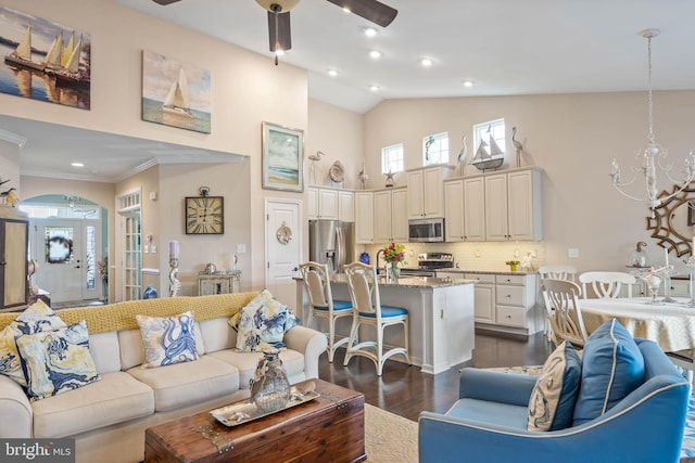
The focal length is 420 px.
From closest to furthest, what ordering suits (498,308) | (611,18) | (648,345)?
(648,345)
(611,18)
(498,308)

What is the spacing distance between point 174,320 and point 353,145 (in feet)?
20.1

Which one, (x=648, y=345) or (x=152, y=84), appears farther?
(x=152, y=84)

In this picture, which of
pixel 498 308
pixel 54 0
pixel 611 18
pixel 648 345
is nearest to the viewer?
pixel 648 345

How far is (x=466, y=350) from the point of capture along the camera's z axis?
175 inches

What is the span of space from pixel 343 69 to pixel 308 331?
4.23m

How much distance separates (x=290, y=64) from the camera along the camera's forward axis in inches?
250

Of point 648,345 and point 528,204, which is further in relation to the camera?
point 528,204

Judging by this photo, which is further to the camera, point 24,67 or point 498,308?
point 498,308

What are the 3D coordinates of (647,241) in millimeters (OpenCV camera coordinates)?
(3709, 121, 5160)

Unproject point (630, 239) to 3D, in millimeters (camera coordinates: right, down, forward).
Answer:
(3589, 96, 5301)

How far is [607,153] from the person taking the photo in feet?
18.1

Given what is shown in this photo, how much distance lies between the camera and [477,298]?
241 inches

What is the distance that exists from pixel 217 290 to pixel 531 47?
482 cm

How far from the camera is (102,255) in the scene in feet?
34.6

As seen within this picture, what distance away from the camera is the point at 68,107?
431 cm

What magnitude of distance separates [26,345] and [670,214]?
629 cm

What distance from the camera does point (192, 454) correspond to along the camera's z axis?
5.73 ft

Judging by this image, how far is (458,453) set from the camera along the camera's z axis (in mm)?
1475

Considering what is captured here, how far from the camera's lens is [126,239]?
25.4ft

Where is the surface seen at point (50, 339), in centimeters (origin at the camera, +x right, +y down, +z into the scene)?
(-172, 63, 243)

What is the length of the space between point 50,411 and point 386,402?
7.19ft

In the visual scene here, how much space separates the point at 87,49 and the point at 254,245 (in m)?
3.03
